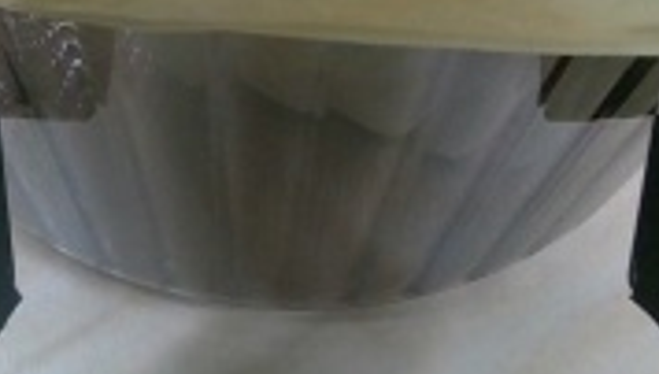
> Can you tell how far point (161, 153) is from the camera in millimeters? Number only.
87
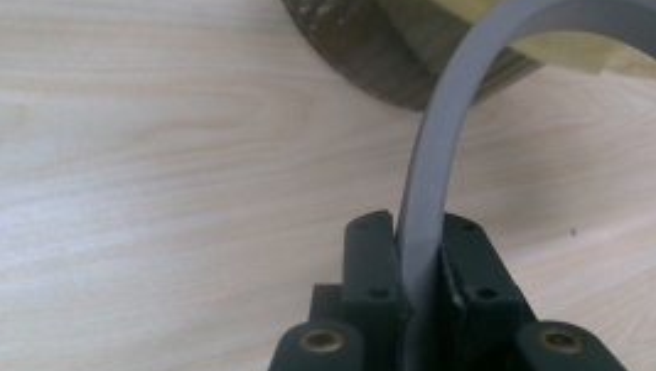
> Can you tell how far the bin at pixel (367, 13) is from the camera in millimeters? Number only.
252
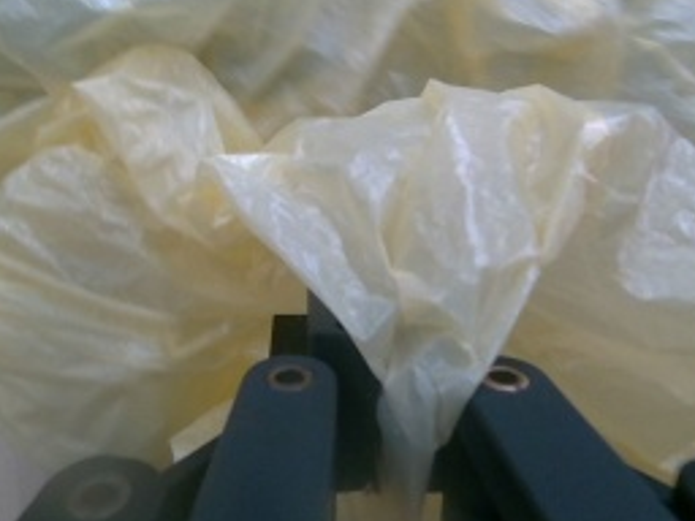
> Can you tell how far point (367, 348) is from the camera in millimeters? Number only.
78
